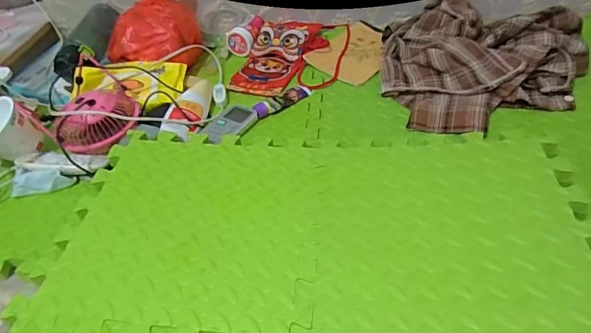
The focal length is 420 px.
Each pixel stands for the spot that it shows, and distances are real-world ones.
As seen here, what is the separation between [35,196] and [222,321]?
0.373 m

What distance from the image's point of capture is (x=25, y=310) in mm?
413

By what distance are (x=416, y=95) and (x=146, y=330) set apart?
1.703 feet

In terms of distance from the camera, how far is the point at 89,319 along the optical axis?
1.335 ft

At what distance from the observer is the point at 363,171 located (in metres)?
0.526

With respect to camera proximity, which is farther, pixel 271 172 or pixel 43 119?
pixel 43 119

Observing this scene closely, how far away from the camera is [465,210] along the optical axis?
1.529ft

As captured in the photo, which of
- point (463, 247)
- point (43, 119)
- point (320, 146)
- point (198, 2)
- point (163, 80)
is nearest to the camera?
point (463, 247)

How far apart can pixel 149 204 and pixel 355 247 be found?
0.845ft

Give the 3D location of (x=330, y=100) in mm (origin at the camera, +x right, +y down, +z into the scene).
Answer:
(60, -111, 701)

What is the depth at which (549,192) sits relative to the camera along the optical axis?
1.502 feet

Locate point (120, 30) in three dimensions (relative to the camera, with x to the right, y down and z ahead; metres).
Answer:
(-0.332, -0.257, 0.788)

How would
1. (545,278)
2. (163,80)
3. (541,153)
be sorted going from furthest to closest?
(163,80) > (541,153) > (545,278)

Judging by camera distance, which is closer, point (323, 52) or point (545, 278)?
point (545, 278)

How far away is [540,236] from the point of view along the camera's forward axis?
425 millimetres

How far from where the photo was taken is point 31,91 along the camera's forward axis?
79.6 centimetres

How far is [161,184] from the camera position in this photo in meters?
0.539

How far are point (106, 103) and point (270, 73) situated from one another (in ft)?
0.924

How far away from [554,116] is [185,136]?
55.2cm

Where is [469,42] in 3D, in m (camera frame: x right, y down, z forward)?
(0.285, -0.204, 0.682)

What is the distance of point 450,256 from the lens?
0.430 meters

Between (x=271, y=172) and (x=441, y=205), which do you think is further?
(x=271, y=172)

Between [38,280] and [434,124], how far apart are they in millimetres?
547
